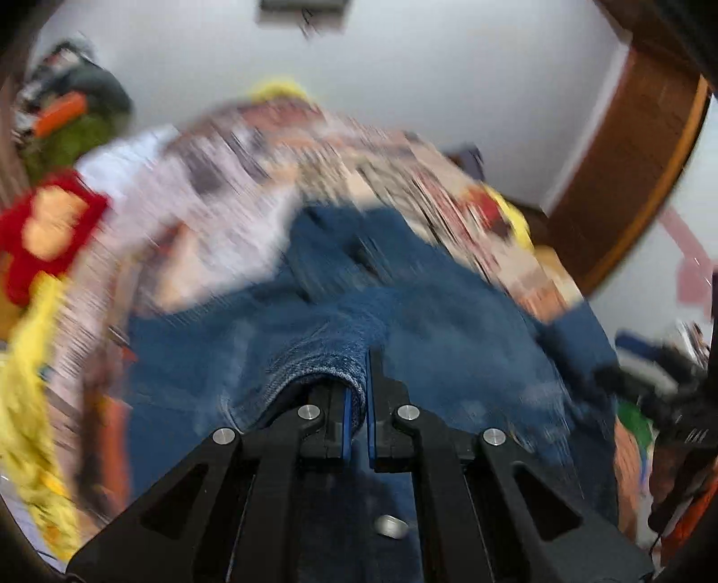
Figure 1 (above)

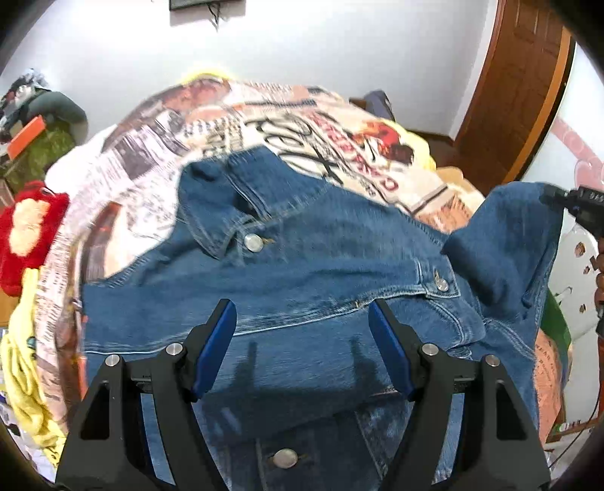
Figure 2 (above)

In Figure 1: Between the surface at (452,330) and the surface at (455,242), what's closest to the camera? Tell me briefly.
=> The surface at (452,330) is nearer the lens.
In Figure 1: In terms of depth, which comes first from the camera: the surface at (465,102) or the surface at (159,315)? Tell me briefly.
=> The surface at (159,315) is closest.
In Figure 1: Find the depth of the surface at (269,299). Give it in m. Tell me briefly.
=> It's about 0.267 meters away.
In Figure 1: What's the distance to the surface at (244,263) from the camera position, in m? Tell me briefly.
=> I'd estimate 0.306 meters.
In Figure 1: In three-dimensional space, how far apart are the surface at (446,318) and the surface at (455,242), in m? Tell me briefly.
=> About 0.150 meters, straight-line.
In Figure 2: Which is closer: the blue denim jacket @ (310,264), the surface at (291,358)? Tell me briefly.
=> Should be the surface at (291,358).
